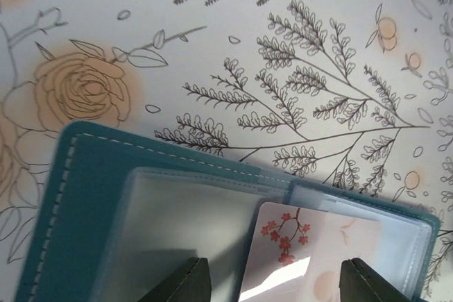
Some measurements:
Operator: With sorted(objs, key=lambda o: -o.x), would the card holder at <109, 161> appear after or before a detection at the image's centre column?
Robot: after
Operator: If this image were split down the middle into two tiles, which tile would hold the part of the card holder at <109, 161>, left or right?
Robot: left
